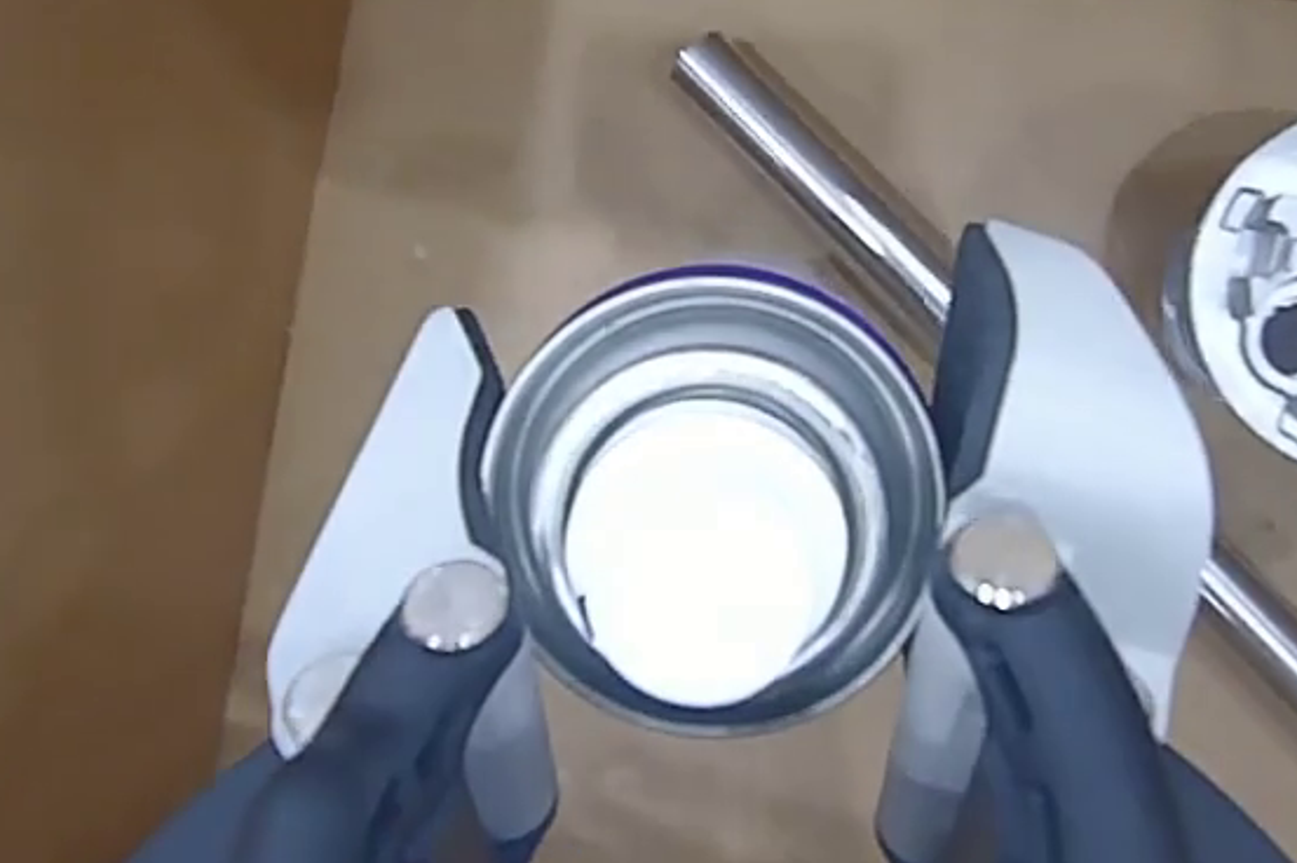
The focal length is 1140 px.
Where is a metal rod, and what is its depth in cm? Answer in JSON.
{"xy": [892, 245], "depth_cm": 22.3}
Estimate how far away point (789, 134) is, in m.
0.229
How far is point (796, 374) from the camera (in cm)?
9.7
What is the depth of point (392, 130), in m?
0.253
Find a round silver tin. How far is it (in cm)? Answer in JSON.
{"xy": [714, 486], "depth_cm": 9.0}
